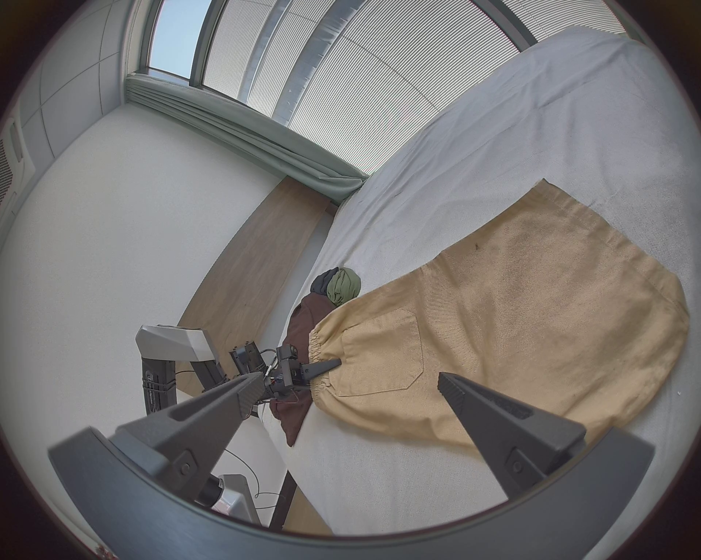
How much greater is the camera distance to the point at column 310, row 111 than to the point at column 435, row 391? Around 73.5 cm deeper.
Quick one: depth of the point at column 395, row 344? About 26.5 cm.
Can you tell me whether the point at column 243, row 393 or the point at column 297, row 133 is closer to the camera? The point at column 243, row 393 is nearer.
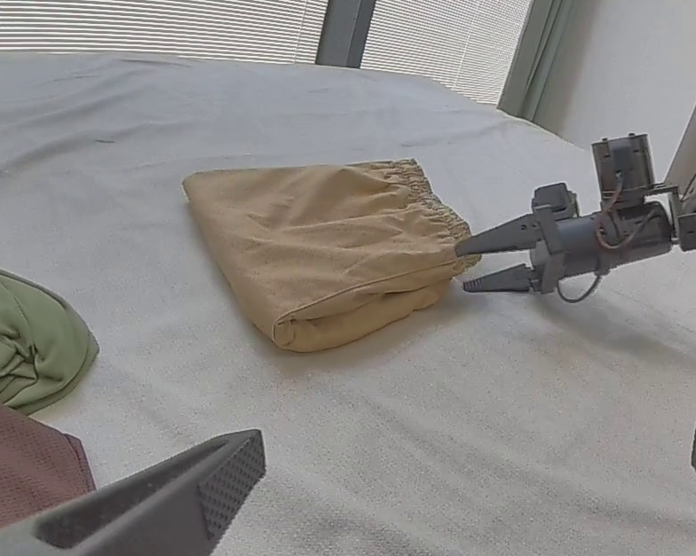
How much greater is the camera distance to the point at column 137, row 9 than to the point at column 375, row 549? Around 85.0 cm deeper.
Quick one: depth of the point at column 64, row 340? About 27.8 cm.
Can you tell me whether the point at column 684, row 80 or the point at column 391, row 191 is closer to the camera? The point at column 391, row 191 is nearer.
